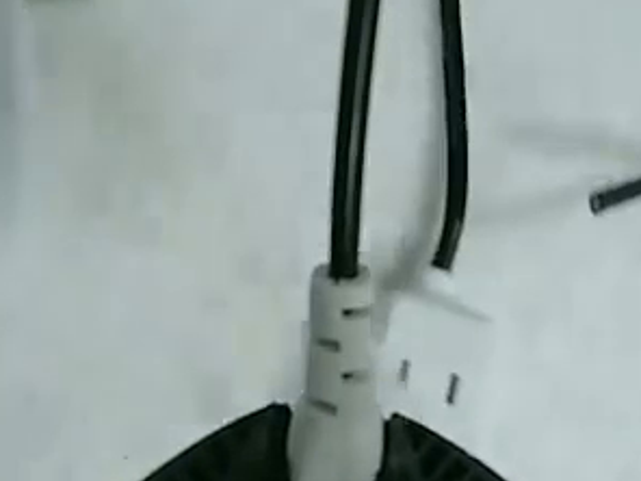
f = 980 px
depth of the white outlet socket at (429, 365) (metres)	0.219
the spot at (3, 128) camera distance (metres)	0.209
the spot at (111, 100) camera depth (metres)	0.232
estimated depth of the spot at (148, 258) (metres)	0.231
